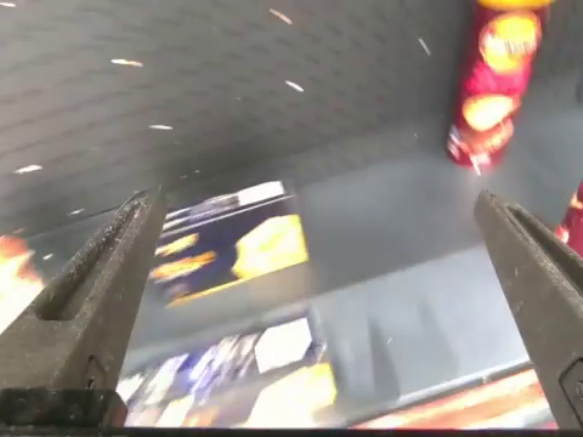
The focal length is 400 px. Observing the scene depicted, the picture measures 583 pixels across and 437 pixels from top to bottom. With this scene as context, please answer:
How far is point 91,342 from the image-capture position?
7.1 centimetres

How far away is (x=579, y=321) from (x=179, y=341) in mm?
384

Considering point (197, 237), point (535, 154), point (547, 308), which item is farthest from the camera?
point (535, 154)

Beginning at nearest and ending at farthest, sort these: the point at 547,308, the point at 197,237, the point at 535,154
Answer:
the point at 547,308
the point at 197,237
the point at 535,154

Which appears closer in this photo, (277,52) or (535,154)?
(277,52)

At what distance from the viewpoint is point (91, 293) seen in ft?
0.251

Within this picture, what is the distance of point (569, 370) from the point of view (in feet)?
0.243

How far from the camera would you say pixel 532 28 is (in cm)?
37.2

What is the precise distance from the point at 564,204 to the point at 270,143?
1.098 feet

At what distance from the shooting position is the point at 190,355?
28.3 cm

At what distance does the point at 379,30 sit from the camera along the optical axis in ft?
1.258

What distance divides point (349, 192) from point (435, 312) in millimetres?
183

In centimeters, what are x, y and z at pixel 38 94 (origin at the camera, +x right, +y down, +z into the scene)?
(-22.6, -11.1, 35.5)

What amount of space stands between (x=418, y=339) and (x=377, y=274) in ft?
0.256

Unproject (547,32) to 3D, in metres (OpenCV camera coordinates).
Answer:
(0.271, -0.198, 0.429)

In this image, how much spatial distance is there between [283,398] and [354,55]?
31.8cm

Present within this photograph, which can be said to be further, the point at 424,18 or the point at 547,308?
the point at 424,18

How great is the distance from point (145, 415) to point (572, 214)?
0.371 metres

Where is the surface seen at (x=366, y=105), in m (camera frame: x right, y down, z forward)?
(0.082, -0.125, 0.445)

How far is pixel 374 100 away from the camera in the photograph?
17.41 inches

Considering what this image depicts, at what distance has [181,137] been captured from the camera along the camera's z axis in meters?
0.422

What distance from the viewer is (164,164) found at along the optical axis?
44.3cm
